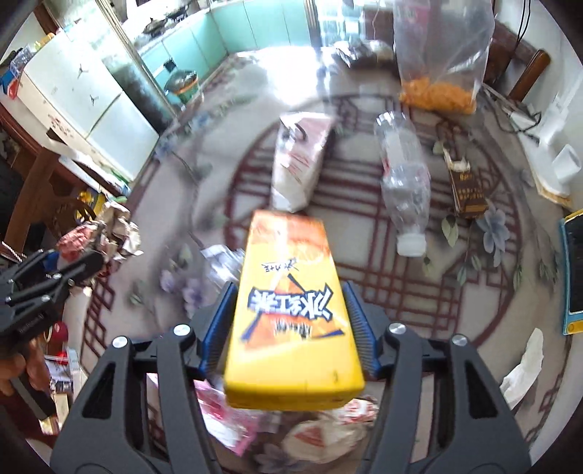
hey which is further back, point column 116, row 163 or point column 191, row 86
Answer in a sentence.

Point column 191, row 86 is the farther one.

From the camera's point of view, is point column 274, row 392 more than 3 centimetres away?

Yes.

Work out how far point column 116, row 163 is from point column 129, row 155. Report lengths in centimetres. Tell me briefly.

Estimated: 14 centimetres.

